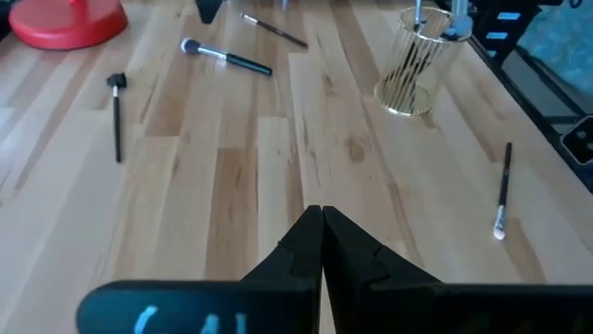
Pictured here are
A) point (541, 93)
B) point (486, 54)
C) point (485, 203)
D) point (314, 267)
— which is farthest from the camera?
point (541, 93)

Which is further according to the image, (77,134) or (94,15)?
(94,15)

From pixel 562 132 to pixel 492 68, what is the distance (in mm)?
155

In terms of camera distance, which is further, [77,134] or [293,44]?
[293,44]

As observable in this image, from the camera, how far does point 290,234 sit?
0.081 m

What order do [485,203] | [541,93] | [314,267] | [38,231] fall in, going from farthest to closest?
[541,93]
[485,203]
[38,231]
[314,267]

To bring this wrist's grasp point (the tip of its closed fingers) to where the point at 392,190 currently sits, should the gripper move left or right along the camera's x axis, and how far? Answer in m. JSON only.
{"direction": "right", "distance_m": 0.087}

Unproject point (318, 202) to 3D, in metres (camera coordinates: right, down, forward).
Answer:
(0.019, 0.032, 0.295)

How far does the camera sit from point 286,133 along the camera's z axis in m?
0.351

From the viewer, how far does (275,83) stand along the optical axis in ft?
1.335

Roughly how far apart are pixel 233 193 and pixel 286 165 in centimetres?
6.4

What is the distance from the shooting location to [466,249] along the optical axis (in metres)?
0.275

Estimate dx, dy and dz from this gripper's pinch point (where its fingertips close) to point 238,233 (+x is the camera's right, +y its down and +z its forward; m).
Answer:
(-0.064, 0.038, 0.160)

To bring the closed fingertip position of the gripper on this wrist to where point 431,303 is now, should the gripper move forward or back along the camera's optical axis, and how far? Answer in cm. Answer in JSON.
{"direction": "back", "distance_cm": 7.1}

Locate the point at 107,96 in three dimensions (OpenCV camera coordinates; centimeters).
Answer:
(-23.7, -9.2, 36.9)

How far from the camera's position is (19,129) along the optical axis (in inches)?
12.82

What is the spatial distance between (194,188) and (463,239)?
0.262 m

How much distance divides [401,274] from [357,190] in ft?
0.816

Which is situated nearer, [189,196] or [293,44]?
[189,196]

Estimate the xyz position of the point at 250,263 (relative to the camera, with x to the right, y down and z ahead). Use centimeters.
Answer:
(-4.1, 7.8, 25.3)

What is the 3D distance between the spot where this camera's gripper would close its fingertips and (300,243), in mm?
37

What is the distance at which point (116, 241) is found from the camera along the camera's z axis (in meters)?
0.256

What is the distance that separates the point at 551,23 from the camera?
6.570 ft

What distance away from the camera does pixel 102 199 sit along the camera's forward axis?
0.280 m

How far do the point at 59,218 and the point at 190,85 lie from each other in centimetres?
21.2

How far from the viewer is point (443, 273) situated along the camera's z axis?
0.259m

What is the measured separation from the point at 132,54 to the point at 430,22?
0.395m
